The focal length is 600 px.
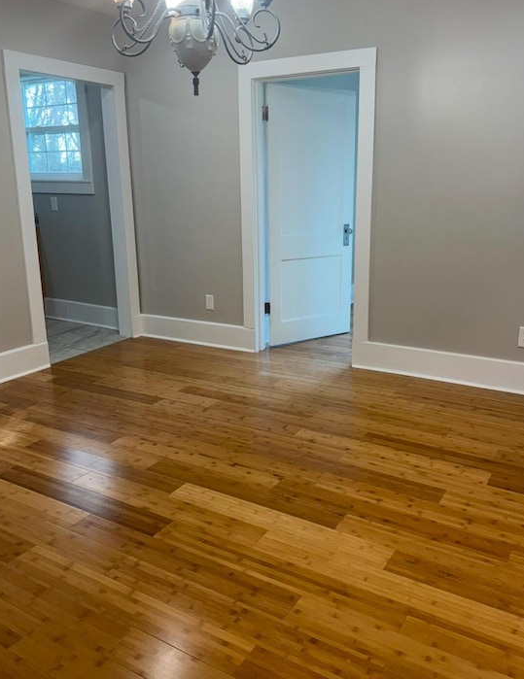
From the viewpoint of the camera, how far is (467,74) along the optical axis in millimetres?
3485

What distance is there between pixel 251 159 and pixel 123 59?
54.0 inches

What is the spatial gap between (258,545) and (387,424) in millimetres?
1310

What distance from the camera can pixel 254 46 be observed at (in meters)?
4.05

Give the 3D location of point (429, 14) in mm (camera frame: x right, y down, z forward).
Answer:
(996, -1940, 3526)

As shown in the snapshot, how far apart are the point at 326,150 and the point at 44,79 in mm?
2741

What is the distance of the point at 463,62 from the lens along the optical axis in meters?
3.48

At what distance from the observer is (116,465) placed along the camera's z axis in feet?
9.48

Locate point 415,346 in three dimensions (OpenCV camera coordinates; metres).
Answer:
(1.04, 0.05, 4.03)

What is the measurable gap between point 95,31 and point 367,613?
14.3 feet

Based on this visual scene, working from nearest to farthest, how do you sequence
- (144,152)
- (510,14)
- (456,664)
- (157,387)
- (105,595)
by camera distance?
(456,664)
(105,595)
(510,14)
(157,387)
(144,152)

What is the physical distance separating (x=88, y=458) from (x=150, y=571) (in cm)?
101

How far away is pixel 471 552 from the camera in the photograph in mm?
2175

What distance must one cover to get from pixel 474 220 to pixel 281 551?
243cm

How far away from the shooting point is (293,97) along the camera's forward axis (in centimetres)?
446

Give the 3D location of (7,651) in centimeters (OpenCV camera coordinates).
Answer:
(-75, 91, 177)

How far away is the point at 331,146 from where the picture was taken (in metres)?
4.75

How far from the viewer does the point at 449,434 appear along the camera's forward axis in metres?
3.14

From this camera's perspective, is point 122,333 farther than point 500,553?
Yes

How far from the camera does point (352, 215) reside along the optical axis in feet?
16.6

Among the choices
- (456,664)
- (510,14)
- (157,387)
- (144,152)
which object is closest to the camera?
(456,664)

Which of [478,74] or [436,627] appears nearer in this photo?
[436,627]

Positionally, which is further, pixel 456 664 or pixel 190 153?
pixel 190 153
